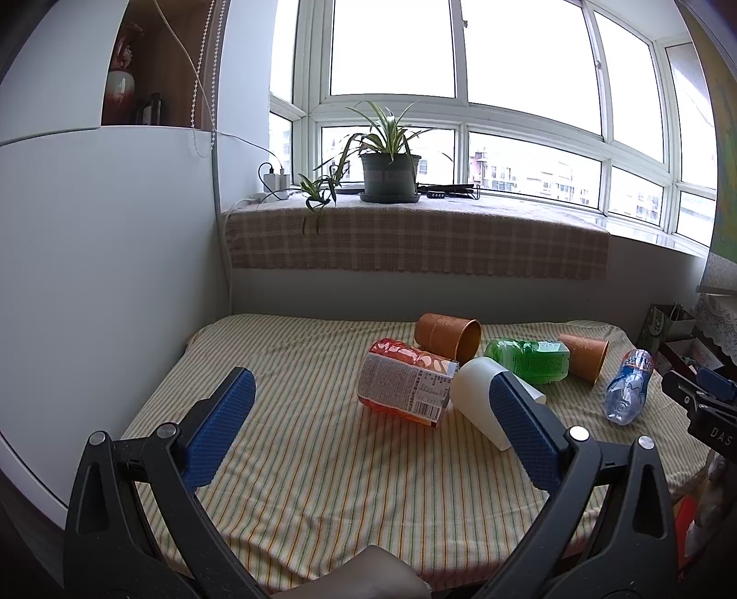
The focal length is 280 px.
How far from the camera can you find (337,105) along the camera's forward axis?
1078 millimetres

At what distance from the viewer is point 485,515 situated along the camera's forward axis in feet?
0.601

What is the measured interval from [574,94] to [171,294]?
190.1 cm

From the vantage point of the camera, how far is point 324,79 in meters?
1.020

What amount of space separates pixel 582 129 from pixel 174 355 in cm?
191.0

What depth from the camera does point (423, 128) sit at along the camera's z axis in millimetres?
1131

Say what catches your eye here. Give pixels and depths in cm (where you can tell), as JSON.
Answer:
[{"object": "white cup", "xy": [478, 396], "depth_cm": 26.6}, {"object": "table", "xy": [323, 460], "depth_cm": 25.3}, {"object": "white wall", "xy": [105, 277]}]

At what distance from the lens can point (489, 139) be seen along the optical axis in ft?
3.714

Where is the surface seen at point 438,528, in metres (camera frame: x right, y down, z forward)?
(0.059, 0.204, 0.178)

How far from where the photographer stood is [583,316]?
1.920 feet

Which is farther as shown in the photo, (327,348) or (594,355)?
(327,348)

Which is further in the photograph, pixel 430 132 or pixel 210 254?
pixel 430 132

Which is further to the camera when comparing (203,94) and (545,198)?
(545,198)

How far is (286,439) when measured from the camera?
27.3 centimetres

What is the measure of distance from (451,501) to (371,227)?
0.486 meters

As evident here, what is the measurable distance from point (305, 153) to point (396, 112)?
0.450 metres

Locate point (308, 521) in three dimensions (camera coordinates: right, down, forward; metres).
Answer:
(-0.055, 0.203, 0.186)

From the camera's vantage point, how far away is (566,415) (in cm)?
27.9
